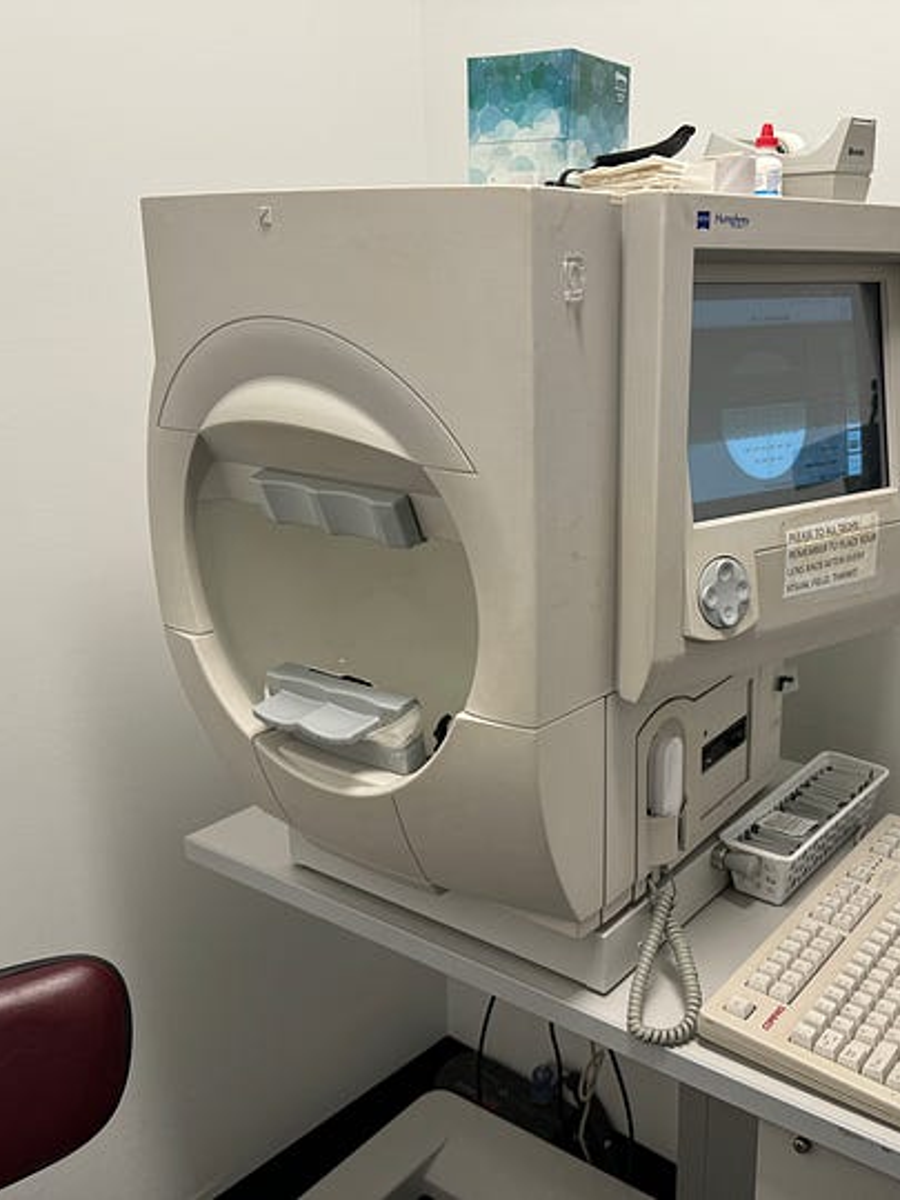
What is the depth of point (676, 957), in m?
0.974
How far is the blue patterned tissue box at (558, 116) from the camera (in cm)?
100.4
